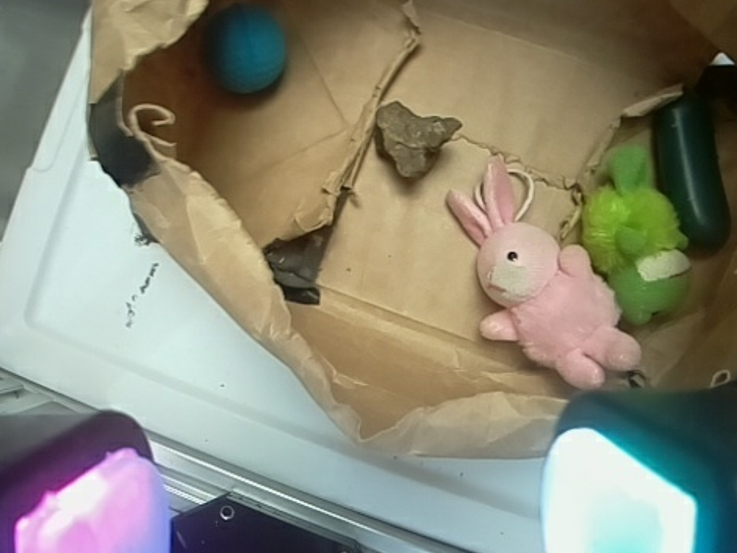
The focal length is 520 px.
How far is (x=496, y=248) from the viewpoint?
224mm

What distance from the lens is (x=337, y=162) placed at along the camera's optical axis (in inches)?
9.93

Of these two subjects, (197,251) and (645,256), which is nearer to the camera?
(197,251)

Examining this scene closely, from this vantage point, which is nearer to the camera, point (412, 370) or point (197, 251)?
point (197, 251)

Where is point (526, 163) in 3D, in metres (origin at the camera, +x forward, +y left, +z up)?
(0.253, -0.077, 0.055)

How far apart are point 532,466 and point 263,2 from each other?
0.877 ft

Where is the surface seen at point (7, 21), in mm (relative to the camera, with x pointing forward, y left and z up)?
(346, 269, 191)

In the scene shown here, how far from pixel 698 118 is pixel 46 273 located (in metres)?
0.33

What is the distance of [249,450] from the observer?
9.89 inches

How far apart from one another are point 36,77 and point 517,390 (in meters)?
0.38

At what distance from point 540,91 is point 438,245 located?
0.09 metres

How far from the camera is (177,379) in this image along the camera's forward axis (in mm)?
254

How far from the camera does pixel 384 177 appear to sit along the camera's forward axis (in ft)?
0.83

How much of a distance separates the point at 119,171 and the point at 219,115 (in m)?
0.12

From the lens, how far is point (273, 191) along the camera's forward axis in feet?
0.82

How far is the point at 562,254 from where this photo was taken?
218mm

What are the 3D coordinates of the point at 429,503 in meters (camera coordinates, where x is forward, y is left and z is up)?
(0.248, -0.029, -0.108)

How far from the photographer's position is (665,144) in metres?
0.24

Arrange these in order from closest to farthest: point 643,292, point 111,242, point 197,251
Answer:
point 197,251 → point 643,292 → point 111,242

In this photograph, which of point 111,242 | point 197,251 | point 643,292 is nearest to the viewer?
point 197,251

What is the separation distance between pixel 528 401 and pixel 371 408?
40mm

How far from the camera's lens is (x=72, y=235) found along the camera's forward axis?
0.26 meters
